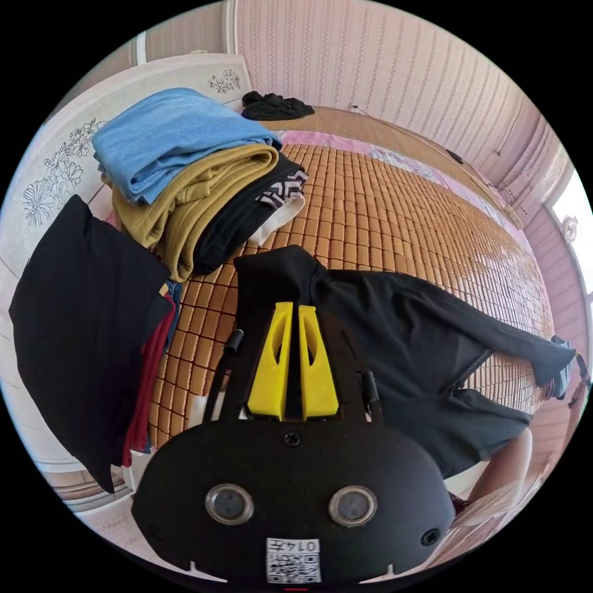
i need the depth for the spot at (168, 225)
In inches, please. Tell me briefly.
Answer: About 6.9 in.
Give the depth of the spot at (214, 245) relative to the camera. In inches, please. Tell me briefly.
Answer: About 8.4 in.
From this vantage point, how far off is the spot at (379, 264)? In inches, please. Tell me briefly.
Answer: Roughly 11.1 in from the viewpoint.
